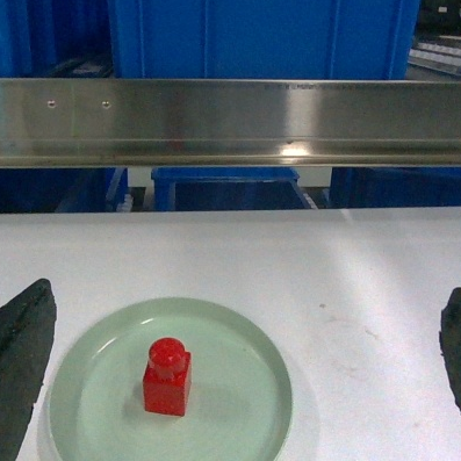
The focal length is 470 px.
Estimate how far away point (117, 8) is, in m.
0.459
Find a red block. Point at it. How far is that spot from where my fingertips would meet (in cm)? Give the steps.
Where the fingertips would meet: at (250, 295), depth: about 10.1 cm
Red block: at (166, 381), depth: about 32.7 cm
Ahead = object depth - fingertip depth = 32.7 - 10.1 = 22.6 cm
Right of the fingertips: about -3.8 cm
Down from the fingertips: about 11.2 cm
Total distance = sqrt(ahead^2 + right^2 + down^2) = sqrt(22.6^2 + (-3.8)^2 + 11.2^2) = 25.5 cm
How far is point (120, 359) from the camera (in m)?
0.383
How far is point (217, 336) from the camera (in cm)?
40.9
